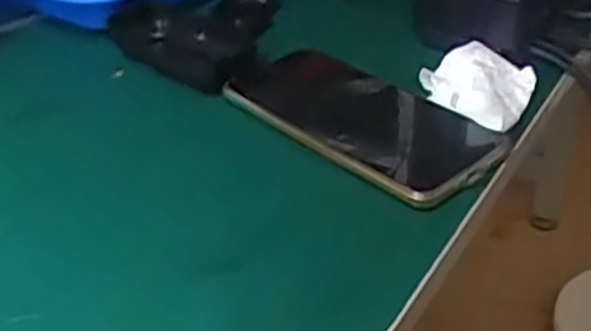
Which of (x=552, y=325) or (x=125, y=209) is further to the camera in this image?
(x=552, y=325)

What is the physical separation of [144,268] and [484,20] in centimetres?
25.2

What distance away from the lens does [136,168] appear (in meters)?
0.401

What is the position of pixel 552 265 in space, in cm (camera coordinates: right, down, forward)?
(47.6, 18.6, 141.4)

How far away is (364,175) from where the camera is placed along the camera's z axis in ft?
1.292

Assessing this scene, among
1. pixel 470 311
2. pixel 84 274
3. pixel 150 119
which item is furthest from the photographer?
pixel 470 311

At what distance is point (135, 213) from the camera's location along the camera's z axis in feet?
1.223

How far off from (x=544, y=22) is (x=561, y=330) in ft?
2.395

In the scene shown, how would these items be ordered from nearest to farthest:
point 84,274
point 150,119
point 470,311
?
point 84,274, point 150,119, point 470,311

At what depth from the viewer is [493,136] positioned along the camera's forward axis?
0.412 metres

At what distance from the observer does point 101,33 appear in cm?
52.6

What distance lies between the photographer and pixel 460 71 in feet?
1.428

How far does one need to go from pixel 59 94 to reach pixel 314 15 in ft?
0.633

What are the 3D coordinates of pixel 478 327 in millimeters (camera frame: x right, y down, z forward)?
(263, 234, 1092)

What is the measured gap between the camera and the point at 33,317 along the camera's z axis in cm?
32.4

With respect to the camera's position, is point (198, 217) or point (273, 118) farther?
point (273, 118)

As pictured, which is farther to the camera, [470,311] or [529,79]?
[470,311]

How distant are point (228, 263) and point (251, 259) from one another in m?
0.011

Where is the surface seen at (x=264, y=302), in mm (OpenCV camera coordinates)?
(-14, 61, 336)

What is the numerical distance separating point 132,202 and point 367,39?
201 mm

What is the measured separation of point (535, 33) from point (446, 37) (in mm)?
54

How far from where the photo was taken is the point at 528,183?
1232mm

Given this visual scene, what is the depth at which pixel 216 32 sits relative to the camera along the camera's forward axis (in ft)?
1.692
